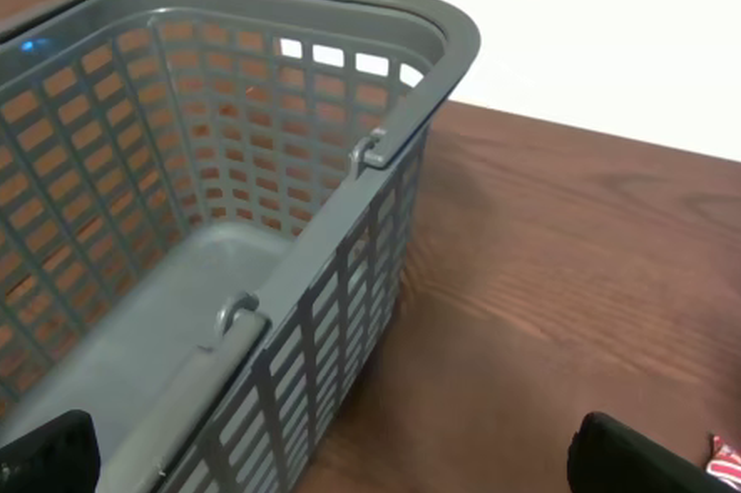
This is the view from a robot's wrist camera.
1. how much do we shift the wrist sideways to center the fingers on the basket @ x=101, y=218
Left 7.5 in.
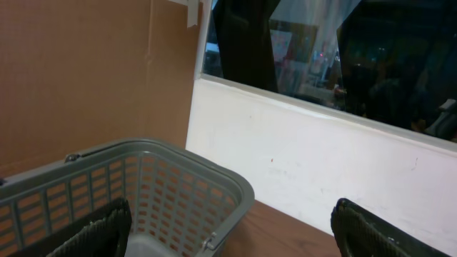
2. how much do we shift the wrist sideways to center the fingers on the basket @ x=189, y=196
Left 3.3 in.
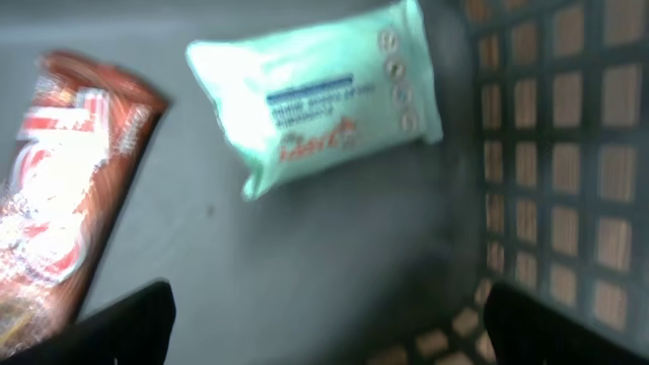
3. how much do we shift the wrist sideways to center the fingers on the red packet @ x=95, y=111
Left 4.1 in.
